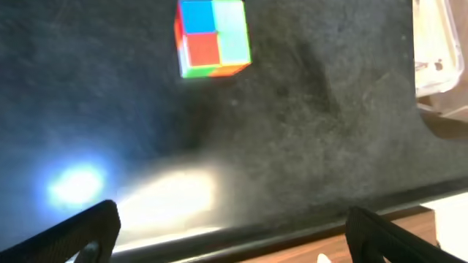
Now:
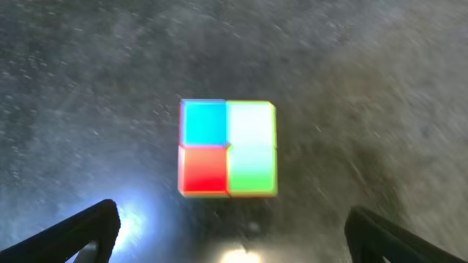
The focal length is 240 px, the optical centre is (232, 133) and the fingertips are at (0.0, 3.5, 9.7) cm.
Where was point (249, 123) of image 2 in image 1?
[229, 15]
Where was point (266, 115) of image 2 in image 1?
[239, 8]
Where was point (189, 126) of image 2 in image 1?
[187, 19]
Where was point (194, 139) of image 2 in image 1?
[193, 29]
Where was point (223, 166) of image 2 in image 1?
[215, 47]
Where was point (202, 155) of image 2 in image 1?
[200, 39]
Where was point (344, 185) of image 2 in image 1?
[290, 68]
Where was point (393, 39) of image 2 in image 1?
out of view
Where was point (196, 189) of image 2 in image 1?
[199, 64]
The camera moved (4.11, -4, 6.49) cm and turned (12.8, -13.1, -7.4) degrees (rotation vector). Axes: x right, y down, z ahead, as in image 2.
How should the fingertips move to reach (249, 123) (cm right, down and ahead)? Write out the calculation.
Same point in image 1: (229, 15)
Lens distortion: small
Without the rotation = (229, 15) rotated by (-12.8, 13.1, 7.4) degrees = (294, 78)
Disparity in x = 294 − 249 = 45 px
Pixels from centre = 294 − 232 = 62 px
Depth = (focal length × move right − pixels from centre × move ahead) / disparity = (240 × 4.11 − 62 × 6.49) / 45 = (986.4 − 402.38) / 45 = 584.02 / 45 = 13.0 cm
Right of the camera = (x − centre x) × depth / focal length = (249 − 232) × 13.0 / 240 = 0.9 cm
Down from the camera = (y − centre y) × depth / focal length = (123 − 133) × 13.0 / 240 = -0.5 cm
Offset = (right, down, depth) − fingertips = (0.9, -0.5, 13.0) − (0.0, 3.5, 9.7) = (0.9, -4.0, 3.3) cm
If I closed now, would that point be between the fingertips? no
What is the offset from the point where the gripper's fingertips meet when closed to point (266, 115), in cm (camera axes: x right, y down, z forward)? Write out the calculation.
Same point in image 1: (239, 8)
Lens distortion: small
Without the rotation = (239, 8) rotated by (-12.8, 13.1, 7.4) degrees = (305, 72)
Disparity in y = 72 − 115 = -43 px
Pixels from centre = 72 − 133 = -61 px
Depth = (focal length × move down − pixels from centre × move ahead) / disparity = (240 × (-4) − (-61) × 6.49) / (-43) = (-960 − (-395.89)) / (-43) = -564.11 / (-43) = 13.1 cm
Right of the camera = (x − centre x) × depth / focal length = (266 − 232) × 13.1 / 240 = 1.9 cm
Down from the camera = (y − centre y) × depth / focal length = (115 − 133) × 13.1 / 240 = -1.0 cm
Offset = (right, down, depth) − fingertips = (1.9, -1.0, 13.1) − (0.0, 3.5, 9.7) = (1.9, -4.5, 3.4) cm
If I closed now, would that point be between the fingertips? no
